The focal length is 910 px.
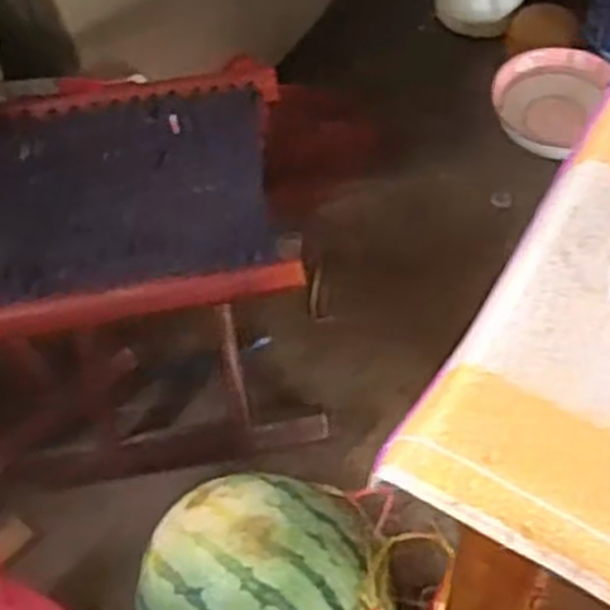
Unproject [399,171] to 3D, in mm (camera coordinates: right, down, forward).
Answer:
(122, -173, 1170)

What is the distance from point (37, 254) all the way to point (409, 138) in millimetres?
569

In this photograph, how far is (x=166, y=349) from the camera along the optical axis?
3.358 ft

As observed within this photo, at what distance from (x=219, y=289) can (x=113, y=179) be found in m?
0.159

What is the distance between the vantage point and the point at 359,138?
47.59 inches

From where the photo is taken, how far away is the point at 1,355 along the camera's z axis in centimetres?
104.0

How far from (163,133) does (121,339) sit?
26.4cm

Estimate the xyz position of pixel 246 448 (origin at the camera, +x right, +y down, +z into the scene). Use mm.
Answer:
(-59, 148, 962)

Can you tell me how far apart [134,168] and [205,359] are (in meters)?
0.272

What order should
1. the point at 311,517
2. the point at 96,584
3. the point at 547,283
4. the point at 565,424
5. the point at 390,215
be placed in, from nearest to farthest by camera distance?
the point at 565,424, the point at 547,283, the point at 311,517, the point at 96,584, the point at 390,215

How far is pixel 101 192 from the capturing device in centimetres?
82.1

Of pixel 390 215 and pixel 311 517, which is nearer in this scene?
pixel 311 517

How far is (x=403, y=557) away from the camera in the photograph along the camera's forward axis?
87.3cm

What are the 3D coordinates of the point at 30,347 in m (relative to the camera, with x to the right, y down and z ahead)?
(-0.300, 0.046, 1.033)

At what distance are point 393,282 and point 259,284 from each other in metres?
0.358

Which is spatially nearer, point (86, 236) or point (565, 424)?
point (565, 424)

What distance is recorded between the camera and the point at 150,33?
3.394ft

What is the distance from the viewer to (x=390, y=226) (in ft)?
3.715

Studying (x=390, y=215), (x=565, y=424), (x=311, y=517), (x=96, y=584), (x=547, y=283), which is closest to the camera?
(x=565, y=424)

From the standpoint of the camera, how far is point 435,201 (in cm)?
113.2

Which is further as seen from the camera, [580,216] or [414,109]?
[414,109]

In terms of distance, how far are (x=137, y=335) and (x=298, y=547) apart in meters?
0.368

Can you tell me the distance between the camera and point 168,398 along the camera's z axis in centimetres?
103.1
